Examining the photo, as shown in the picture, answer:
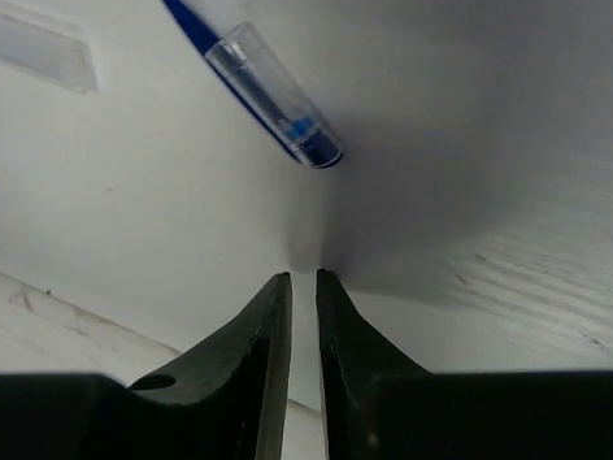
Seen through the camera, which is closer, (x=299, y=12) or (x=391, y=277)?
(x=299, y=12)

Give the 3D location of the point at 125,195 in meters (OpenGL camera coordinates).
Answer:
(-0.060, 0.011, -0.172)

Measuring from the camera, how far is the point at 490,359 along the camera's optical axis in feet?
0.467

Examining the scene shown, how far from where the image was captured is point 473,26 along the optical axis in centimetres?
8.5

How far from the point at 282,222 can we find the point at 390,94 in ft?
0.180

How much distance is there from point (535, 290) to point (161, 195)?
0.111 m

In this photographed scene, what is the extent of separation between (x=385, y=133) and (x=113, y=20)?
7.0 cm

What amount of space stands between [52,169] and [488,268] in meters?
0.150

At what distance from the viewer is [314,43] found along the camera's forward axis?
0.331 ft

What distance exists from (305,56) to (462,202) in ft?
0.149

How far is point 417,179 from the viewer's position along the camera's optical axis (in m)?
0.112

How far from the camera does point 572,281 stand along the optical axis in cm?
11.1

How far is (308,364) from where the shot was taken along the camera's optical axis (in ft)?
0.628

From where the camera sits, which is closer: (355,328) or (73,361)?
(355,328)

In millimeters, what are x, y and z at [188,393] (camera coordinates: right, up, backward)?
(-16, -22, -69)

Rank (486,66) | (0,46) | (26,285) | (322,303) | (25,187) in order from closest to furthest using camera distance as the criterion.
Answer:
(486,66) → (322,303) → (0,46) → (25,187) → (26,285)

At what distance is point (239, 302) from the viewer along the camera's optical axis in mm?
185

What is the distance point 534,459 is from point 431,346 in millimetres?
124

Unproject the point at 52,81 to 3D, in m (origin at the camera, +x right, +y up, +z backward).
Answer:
(-0.073, 0.043, -0.148)

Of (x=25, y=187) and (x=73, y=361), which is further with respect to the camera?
(x=73, y=361)

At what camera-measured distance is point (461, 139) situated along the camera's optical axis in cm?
10.0

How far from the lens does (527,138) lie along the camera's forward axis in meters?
0.094

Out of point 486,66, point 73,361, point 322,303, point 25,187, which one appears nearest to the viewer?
point 486,66
